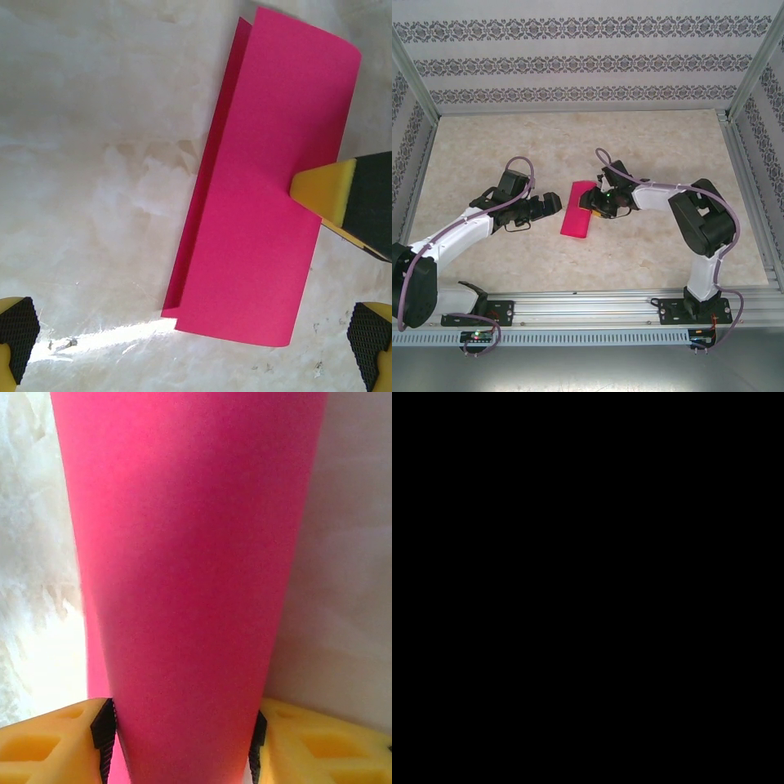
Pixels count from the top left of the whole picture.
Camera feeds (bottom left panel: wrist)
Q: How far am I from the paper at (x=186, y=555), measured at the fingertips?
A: Around 53 millimetres.
